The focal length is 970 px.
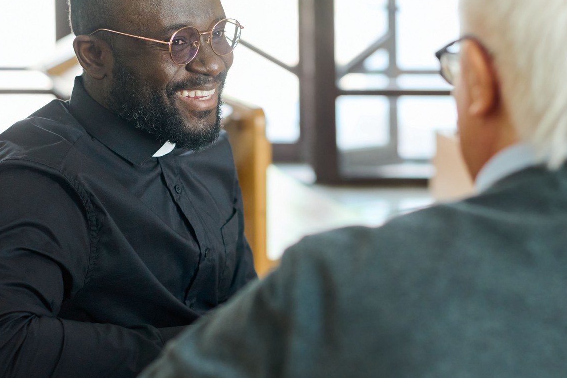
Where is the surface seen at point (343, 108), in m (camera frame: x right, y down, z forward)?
(0.37, -0.50, 6.04)

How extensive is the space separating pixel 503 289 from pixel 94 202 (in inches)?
28.9

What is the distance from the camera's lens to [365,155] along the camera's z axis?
6.10 m

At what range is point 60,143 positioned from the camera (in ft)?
4.22

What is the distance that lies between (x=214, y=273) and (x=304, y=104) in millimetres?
5442

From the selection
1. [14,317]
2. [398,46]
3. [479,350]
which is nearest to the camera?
[479,350]

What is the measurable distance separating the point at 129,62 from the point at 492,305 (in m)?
0.87

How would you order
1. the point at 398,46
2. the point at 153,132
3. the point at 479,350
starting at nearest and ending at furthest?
the point at 479,350
the point at 153,132
the point at 398,46

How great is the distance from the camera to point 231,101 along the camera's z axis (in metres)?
2.43

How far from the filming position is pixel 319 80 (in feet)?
19.8

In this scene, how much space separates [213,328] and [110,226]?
1.92 ft

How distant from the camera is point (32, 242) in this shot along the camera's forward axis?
1167mm

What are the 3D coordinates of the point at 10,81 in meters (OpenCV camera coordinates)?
(-1.83, -0.72, 6.47)

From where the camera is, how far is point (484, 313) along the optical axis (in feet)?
2.01

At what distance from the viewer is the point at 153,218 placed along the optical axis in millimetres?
1301

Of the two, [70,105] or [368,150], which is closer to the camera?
[70,105]

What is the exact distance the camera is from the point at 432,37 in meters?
6.02

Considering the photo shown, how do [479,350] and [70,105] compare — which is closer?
[479,350]

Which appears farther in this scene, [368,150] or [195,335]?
[368,150]

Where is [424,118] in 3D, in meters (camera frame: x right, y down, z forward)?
(0.88, -0.44, 6.06)

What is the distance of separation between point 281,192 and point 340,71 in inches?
50.8

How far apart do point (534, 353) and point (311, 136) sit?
5867 millimetres

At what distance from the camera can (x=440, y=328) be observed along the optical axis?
2.00ft
